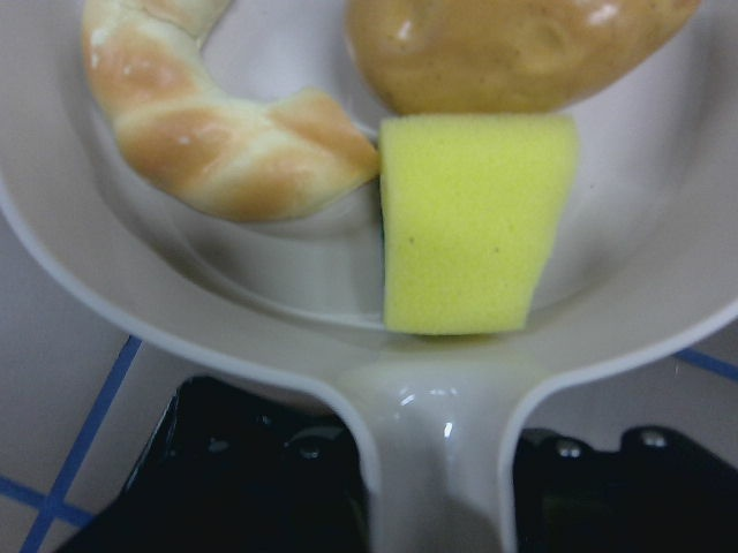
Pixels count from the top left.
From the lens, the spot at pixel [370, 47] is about 153 mm away.
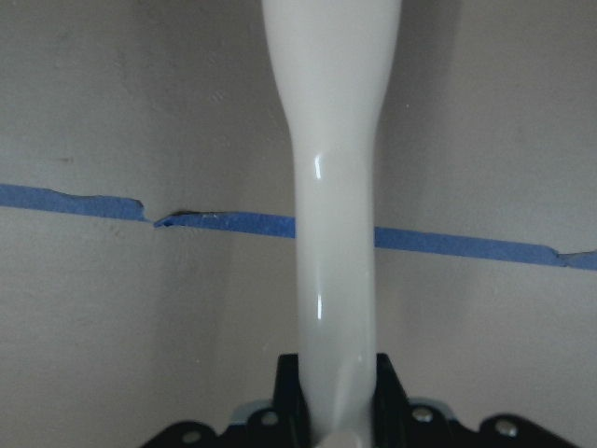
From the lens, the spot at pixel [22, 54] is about 163 mm away.
